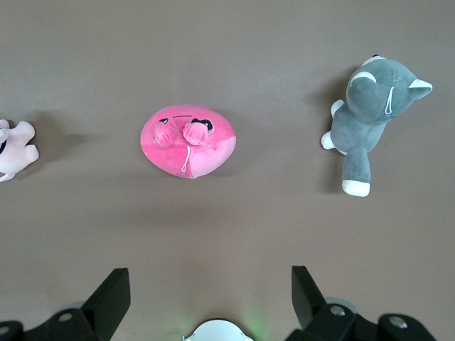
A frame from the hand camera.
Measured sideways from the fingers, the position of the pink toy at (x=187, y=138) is six centimetres to the left.
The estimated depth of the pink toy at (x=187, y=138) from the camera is forty-six centimetres.
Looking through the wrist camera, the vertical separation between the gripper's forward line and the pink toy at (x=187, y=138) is eight centimetres up.
